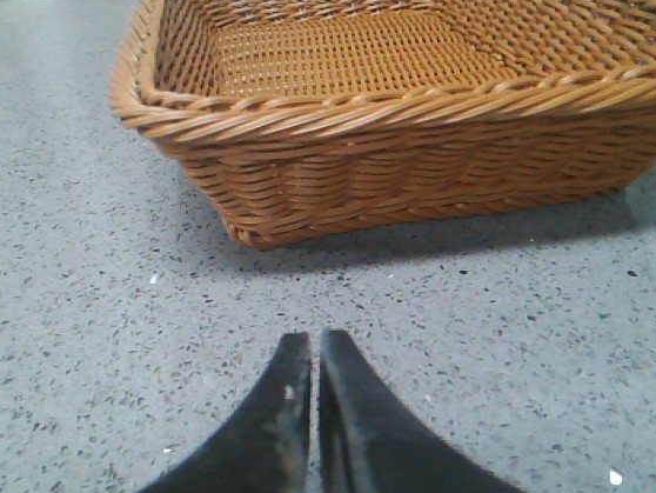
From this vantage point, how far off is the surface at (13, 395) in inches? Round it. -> 7 inches
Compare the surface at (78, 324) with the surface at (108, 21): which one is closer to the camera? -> the surface at (78, 324)
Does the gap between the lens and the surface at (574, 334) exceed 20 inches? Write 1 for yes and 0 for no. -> 0
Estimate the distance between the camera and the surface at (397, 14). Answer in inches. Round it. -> 17 inches
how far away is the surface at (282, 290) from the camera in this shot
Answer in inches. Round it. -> 8 inches
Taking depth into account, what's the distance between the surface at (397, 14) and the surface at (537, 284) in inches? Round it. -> 12 inches
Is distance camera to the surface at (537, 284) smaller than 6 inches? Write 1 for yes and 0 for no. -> 0
